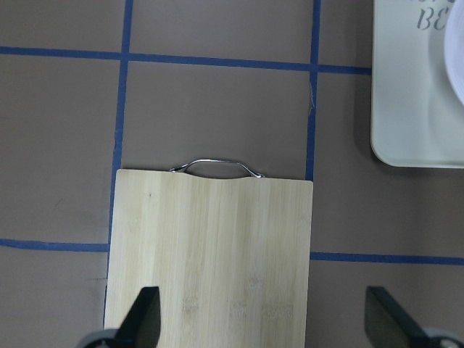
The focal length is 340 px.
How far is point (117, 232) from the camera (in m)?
0.407
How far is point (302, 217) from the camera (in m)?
0.414
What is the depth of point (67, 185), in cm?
42.1
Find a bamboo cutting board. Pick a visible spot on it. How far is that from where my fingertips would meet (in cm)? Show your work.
Where the fingertips would meet: pixel (260, 295), depth ≈ 16.0 cm
Bamboo cutting board: pixel (221, 244), depth ≈ 41.0 cm
Forward = object depth - fingertip depth = 41.0 - 16.0 = 25.0 cm
Right of the fingertips ≈ -2.8 cm
Down from the fingertips ≈ 2.7 cm
Total distance = sqrt(forward^2 + right^2 + down^2) = sqrt(25.0^2 + (-2.8)^2 + 2.7^2) = 25.3 cm
